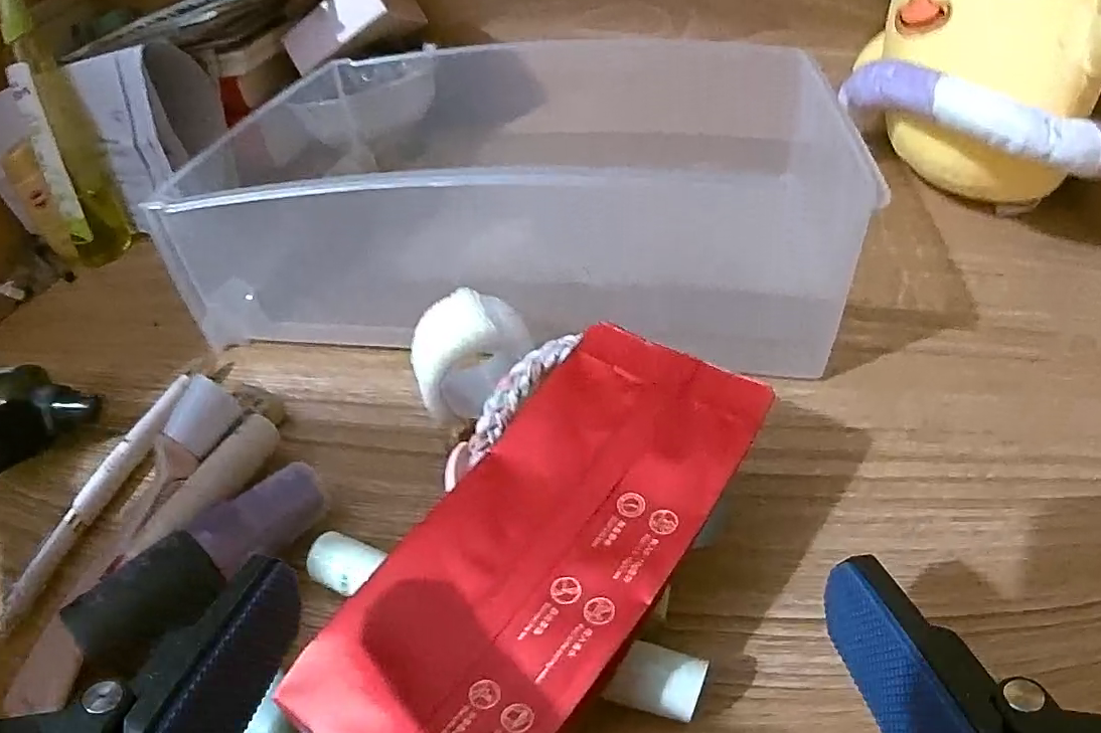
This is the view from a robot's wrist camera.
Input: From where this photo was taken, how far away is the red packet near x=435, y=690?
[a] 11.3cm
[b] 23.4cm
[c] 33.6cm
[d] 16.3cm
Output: [a] 11.3cm
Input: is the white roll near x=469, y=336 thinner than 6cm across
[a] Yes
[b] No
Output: [a] Yes
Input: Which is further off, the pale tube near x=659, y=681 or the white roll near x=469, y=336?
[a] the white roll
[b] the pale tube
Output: [a] the white roll
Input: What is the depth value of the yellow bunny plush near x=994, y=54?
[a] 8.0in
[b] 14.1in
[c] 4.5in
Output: [a] 8.0in
